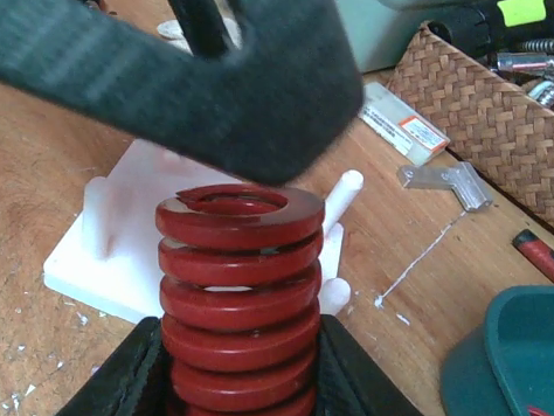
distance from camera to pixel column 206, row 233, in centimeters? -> Around 7 cm.
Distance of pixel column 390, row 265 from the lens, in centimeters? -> Around 34 cm.
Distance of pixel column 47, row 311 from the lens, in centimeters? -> Around 23 cm.
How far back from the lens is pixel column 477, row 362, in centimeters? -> Around 25 cm.
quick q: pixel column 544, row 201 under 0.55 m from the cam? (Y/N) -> Y.
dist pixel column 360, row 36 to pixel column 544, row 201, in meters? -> Around 0.23 m.
